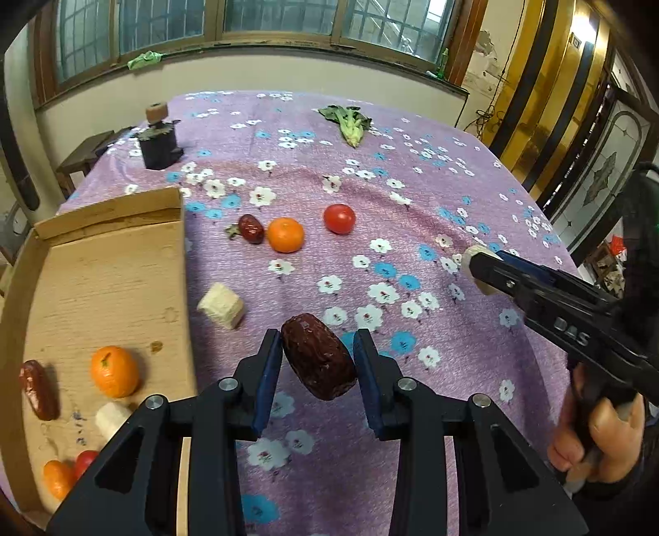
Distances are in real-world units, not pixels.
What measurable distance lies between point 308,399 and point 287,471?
5.3cm

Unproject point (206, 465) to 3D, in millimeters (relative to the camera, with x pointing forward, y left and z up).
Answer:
(44, 27, -47)

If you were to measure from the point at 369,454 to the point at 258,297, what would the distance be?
14.5 cm

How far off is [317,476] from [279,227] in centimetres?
19.5

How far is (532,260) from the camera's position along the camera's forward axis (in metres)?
0.295

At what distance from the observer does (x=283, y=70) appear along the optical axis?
3.092 ft

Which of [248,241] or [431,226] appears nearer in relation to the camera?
[248,241]

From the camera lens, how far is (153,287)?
18.3cm

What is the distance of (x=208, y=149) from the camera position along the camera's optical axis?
0.328 meters

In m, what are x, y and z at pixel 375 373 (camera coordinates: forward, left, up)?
(0.085, -0.021, -0.037)

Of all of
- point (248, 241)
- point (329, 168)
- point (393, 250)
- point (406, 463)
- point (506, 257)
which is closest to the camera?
point (406, 463)

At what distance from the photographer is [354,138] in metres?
0.381

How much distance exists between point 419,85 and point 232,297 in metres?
1.433

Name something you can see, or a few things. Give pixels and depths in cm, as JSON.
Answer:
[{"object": "purple flowered cloth", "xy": [412, 215], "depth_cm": 27.2}, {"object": "pale chunk", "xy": [220, 305], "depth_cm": 15.9}, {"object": "small date", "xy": [251, 228], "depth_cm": 22.0}, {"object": "green leafy vegetable", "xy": [349, 122], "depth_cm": 40.2}, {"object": "cardboard box", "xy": [103, 280], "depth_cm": 17.2}, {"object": "tomato", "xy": [339, 219], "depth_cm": 23.5}]

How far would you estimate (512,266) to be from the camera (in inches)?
5.06

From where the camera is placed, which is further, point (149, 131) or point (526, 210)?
point (526, 210)

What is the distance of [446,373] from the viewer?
178 millimetres

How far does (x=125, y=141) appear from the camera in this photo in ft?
1.036
